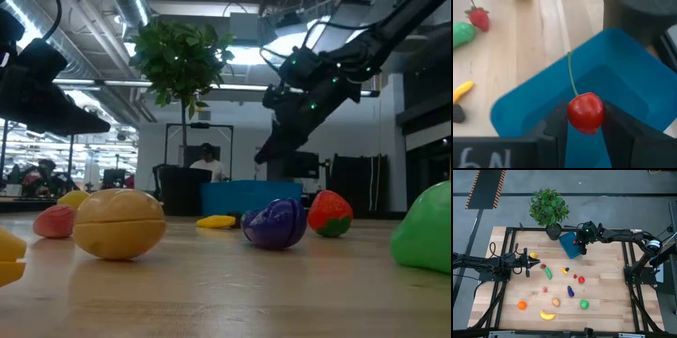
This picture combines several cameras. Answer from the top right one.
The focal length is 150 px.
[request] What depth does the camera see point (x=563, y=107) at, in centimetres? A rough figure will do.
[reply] Approx. 9 centimetres.
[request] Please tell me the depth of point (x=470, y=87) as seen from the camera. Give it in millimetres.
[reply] Approx. 232 millimetres.
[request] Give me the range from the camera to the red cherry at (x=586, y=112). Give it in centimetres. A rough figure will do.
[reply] Approx. 9 centimetres.
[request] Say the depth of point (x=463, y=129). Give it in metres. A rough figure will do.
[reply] Approx. 0.21 metres.
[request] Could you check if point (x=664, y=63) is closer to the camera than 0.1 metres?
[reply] No.
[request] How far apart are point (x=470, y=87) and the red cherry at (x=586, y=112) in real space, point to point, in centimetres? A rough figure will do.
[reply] Approx. 21 centimetres.
